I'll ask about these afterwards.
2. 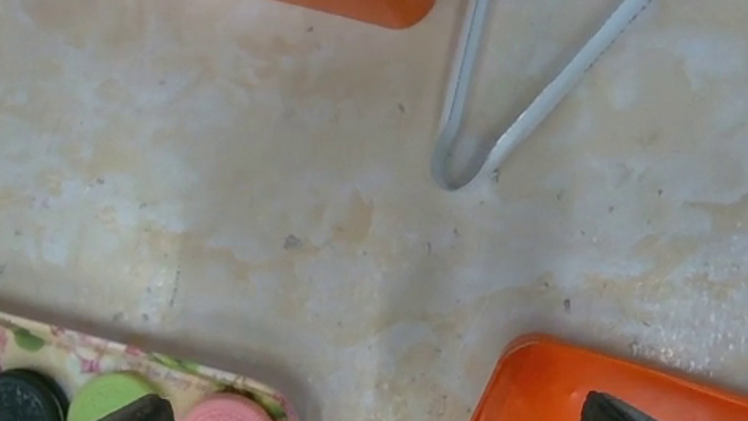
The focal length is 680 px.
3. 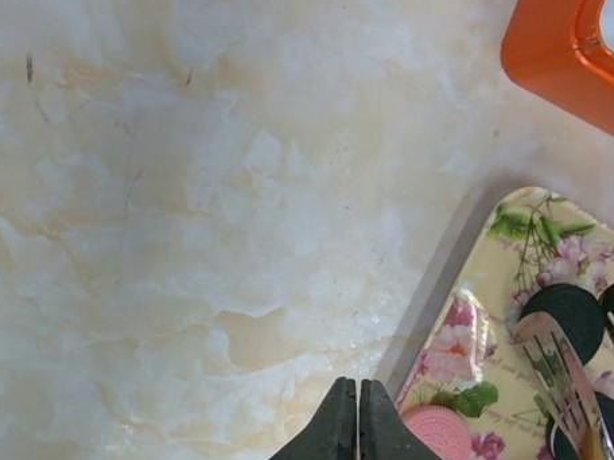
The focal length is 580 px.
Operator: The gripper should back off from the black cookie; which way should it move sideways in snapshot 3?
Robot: left
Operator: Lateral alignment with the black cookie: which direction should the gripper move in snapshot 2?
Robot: left
